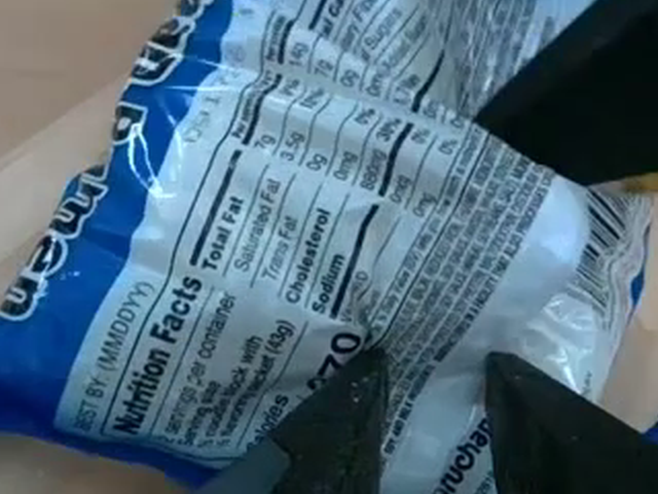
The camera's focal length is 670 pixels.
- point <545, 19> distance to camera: 4.8 inches
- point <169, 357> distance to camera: 3.6 inches
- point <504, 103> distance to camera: 3.9 inches
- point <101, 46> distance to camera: 4.8 inches
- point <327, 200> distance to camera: 3.6 inches
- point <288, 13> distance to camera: 4.0 inches
